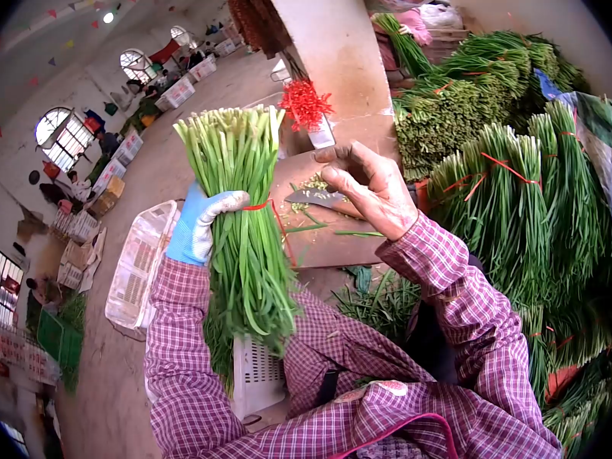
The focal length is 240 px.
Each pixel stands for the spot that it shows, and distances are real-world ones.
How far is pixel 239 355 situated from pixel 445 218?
751mm

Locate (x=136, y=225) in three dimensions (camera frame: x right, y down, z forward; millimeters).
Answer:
(-1041, -17, 1170)

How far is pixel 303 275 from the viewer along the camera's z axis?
967mm

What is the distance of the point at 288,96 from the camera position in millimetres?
709

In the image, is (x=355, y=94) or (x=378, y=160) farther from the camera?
(x=355, y=94)

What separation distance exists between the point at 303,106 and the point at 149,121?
4.25 metres

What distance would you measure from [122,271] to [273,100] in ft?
4.21

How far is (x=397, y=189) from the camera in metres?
0.22

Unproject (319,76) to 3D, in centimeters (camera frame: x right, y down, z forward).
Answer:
(4.6, -51.0, 66.1)

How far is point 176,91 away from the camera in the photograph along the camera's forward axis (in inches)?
114.45

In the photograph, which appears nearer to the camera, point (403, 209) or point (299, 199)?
point (403, 209)

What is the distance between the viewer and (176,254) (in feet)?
0.86

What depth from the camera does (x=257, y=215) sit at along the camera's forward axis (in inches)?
11.77

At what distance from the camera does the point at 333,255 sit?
56.2 centimetres

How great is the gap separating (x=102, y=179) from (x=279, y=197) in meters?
3.50

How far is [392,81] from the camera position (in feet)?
3.91

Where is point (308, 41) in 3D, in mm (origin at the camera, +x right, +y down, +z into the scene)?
(11, -579, 551)

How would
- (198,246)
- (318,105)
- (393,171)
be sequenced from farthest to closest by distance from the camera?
1. (318,105)
2. (198,246)
3. (393,171)

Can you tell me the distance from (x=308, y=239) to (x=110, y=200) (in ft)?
10.45

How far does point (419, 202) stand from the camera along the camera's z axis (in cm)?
93.6

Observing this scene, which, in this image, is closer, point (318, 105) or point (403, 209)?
point (403, 209)

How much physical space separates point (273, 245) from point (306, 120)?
0.54 metres

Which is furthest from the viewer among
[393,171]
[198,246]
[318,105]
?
[318,105]
